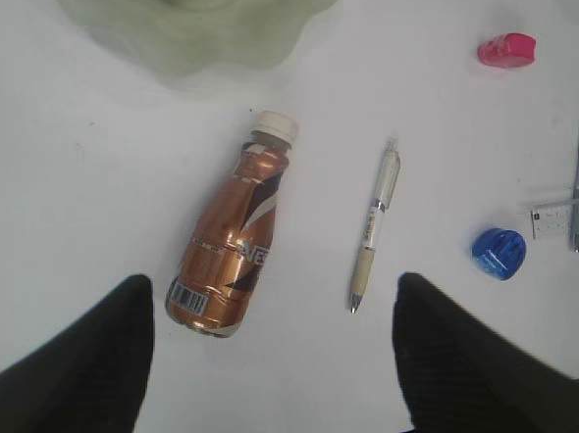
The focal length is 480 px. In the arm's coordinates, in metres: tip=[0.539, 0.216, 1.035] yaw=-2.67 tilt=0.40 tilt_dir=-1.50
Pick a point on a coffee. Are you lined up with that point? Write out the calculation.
Coffee: at (234, 247)
Going straight down, the gripper lands at: (218, 228)
Gap right in the image ≈ 0.010 m
Gap up in the image ≈ -0.013 m
Image right, in the arm's axes = (cos(yaw), sin(yaw)) = (cos(-2.67), sin(-2.67)) = (-0.891, -0.454)
Image up, in the arm's axes = (-sin(yaw), cos(yaw)) = (0.454, -0.891)
Move = gap right × image right + gap up × image up = 0.010 × (-0.891, -0.454) + (-0.013) × (0.454, -0.891) = (-0.015, 0.007) m
Target = tip + move = (0.539, 0.216) + (-0.015, 0.007) = (0.524, 0.223) m
Distance to move = √((-0.015)² + 0.007²) = 0.017 m
Lined up (within 0.02 m)? 0.017 < 0.02, so yes
